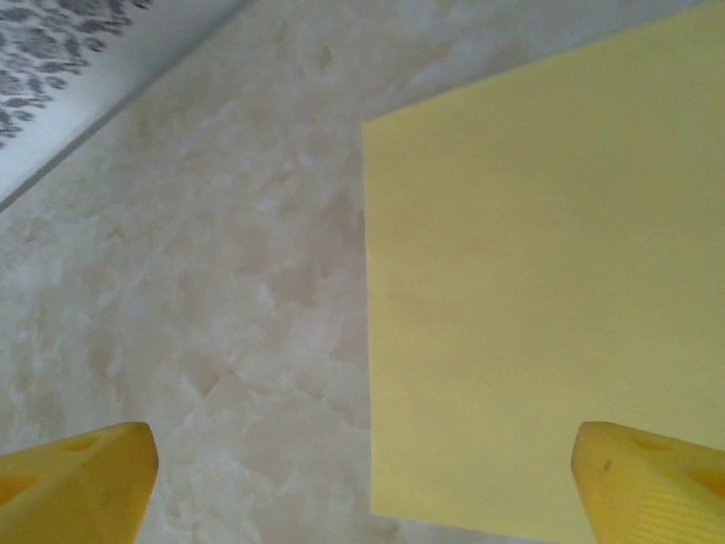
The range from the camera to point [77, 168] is 422 mm.
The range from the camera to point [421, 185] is 219 mm.
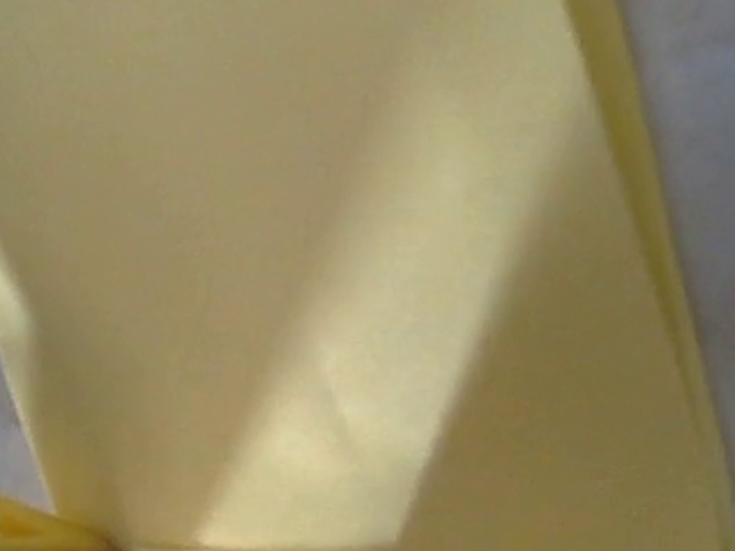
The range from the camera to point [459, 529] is 79 mm.
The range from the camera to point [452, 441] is 77 mm.
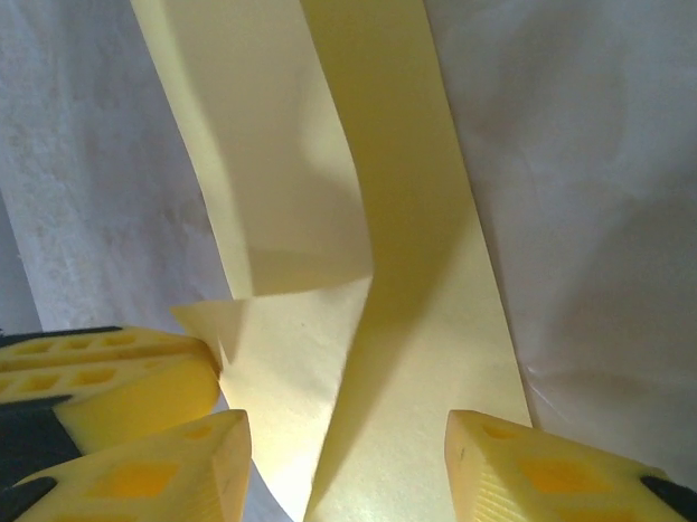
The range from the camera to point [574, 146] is 71 mm.
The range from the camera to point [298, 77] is 111 mm.
